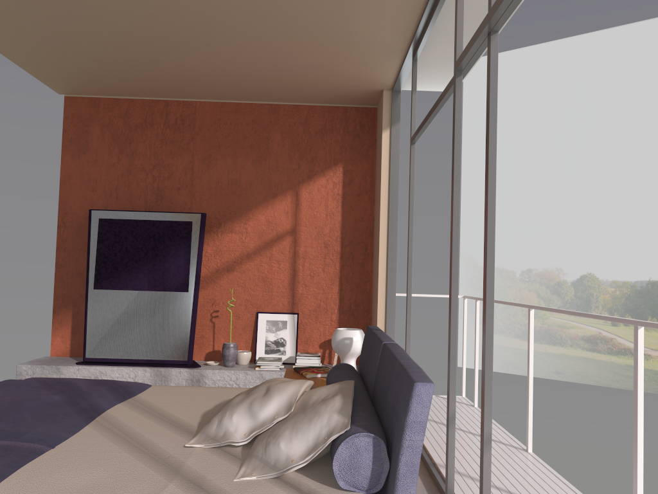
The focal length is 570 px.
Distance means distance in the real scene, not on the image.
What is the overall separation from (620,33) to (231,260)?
64.1ft

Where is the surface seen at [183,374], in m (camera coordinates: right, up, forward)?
(-1.44, -1.26, 5.65)

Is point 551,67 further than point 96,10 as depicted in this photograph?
Yes

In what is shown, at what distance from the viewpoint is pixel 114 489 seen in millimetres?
1758

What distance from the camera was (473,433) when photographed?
4.37m

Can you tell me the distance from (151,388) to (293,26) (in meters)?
2.85

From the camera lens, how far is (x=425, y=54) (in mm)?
4898

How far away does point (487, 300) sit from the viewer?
2.53m

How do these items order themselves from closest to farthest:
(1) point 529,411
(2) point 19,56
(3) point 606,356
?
(1) point 529,411
(2) point 19,56
(3) point 606,356

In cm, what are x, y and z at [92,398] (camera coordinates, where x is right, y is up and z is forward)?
(-119, -76, 286)

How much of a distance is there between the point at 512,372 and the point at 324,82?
18.8m

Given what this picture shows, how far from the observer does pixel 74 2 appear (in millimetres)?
4128

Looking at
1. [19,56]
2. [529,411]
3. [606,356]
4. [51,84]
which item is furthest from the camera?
[606,356]

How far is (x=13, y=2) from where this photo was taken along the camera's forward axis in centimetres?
415

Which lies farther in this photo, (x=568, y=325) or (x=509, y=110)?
(x=509, y=110)

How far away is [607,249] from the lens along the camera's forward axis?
2003 centimetres

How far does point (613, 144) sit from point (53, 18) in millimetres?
19949

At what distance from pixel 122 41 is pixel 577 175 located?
19.3 m

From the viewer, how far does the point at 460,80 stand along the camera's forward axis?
3.08m

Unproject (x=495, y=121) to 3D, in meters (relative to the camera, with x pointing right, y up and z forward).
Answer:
(0.75, 0.56, 2.56)

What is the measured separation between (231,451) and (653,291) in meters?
20.3

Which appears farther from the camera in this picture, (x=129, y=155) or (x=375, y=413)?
(x=129, y=155)

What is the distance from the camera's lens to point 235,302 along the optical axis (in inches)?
247
